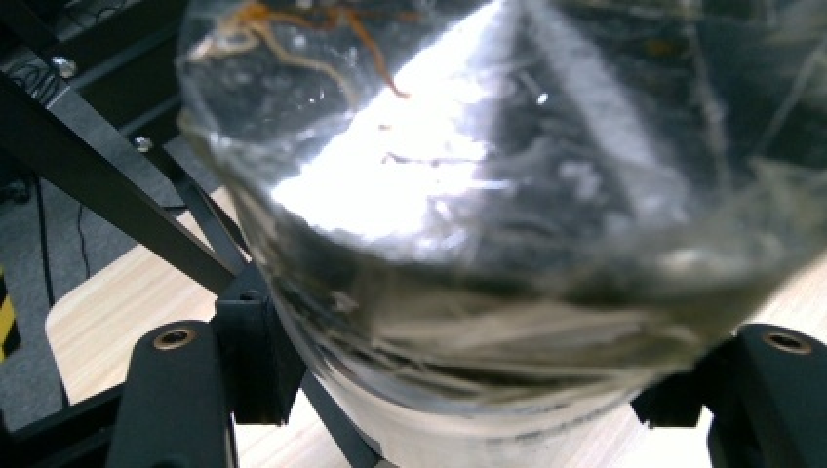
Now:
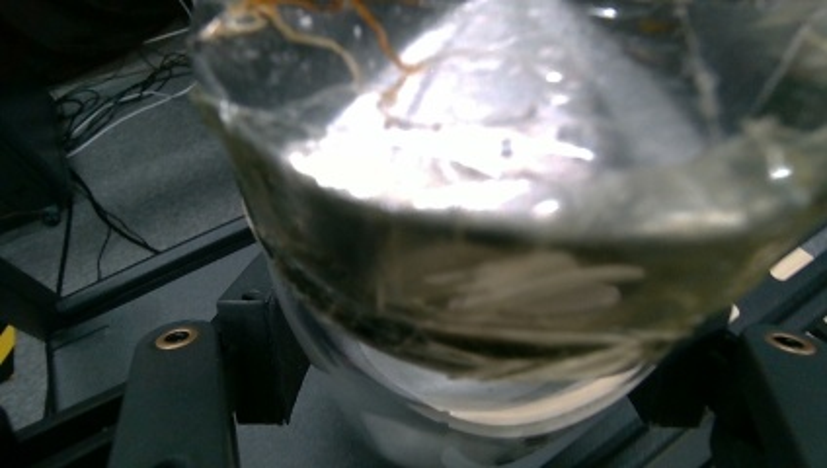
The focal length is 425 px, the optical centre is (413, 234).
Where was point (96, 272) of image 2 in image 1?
[79, 236]
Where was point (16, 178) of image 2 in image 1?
out of view
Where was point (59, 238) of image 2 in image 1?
[33, 213]
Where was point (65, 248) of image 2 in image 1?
[42, 220]
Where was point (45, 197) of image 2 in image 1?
[8, 174]
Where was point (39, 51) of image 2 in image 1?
out of view
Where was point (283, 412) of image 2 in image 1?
on the gripper
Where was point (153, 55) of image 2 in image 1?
[84, 16]
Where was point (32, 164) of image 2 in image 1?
out of view
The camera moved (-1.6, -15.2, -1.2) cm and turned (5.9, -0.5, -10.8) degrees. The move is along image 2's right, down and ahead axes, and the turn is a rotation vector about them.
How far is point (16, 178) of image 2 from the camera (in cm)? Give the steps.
Match in image 1: out of view, so can't triangulate
Depth ≈ 117.2 cm
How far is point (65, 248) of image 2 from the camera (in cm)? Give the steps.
Match in image 1: (42, 220)
Lens distortion: small
Corrected for the turn = (42, 220) rotated by (-5.9, 0.5, 10.8) degrees = (56, 195)
Parallax in y = 195 - 248 = -53 px
Pixels from centre = 195 - 234 = -39 px
Depth = (focal length × move down - pixels from centre × move ahead) / parallax = (425 × (-15.2) - (-39) × (-1.2)) / (-53) = (-6460 - 46.8) / (-53) = -6506.8 / (-53) = 122.8 cm
